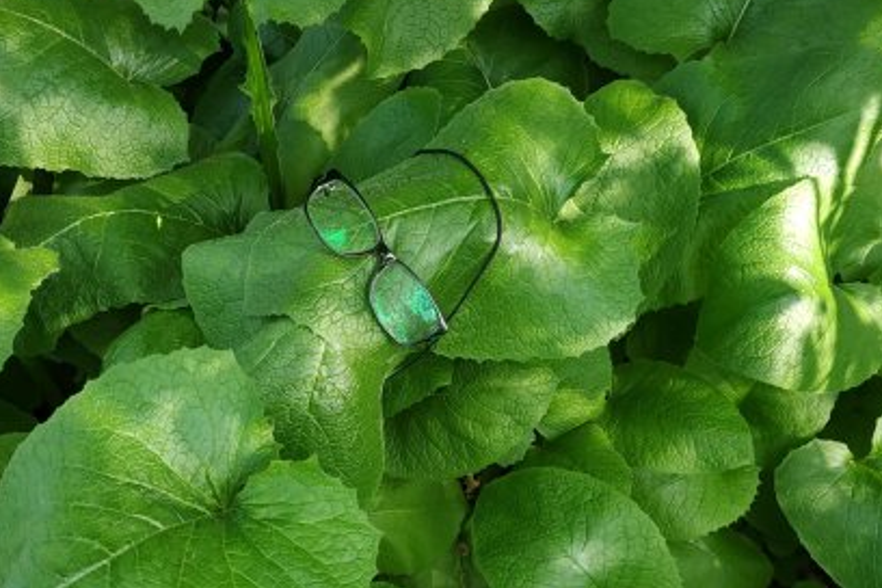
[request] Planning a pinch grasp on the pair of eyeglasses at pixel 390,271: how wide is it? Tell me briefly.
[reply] Probably around 0.13 meters.
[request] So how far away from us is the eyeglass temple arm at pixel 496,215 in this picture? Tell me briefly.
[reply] 1.26 meters or so.
